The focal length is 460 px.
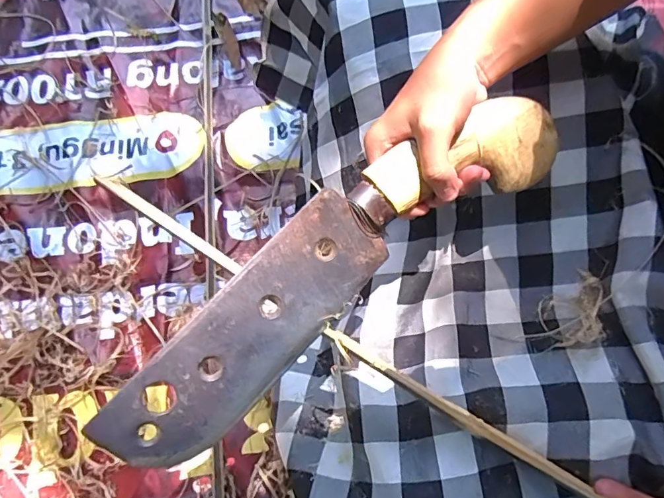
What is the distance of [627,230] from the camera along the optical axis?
369 millimetres

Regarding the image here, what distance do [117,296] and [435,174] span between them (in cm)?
44.8

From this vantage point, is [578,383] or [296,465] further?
[296,465]

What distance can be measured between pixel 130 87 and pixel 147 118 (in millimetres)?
67

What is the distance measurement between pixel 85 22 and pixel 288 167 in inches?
15.64

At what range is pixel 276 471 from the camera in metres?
0.497

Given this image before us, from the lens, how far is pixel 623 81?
39.6 centimetres

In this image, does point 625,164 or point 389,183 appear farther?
point 625,164

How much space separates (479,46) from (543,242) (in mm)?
184

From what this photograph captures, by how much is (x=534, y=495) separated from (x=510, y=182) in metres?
0.229

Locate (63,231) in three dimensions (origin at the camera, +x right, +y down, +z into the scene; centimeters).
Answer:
(-34.6, -2.3, 61.1)

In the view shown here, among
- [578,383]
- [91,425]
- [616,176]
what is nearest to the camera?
[91,425]

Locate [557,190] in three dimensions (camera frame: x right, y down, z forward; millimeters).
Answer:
(201, -52, 403)

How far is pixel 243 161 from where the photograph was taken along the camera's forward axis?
2.007ft

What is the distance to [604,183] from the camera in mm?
395

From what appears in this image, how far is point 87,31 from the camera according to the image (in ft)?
2.277

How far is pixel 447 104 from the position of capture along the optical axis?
0.299m

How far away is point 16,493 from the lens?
1.758 feet

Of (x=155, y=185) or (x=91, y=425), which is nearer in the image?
(x=91, y=425)

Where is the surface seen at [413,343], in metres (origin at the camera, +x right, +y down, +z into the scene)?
(0.071, 0.082, 0.398)

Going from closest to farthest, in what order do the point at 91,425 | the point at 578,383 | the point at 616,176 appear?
the point at 91,425 < the point at 578,383 < the point at 616,176

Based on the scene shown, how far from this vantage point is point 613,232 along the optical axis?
0.388 meters

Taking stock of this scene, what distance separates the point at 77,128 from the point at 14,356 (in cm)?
30.6
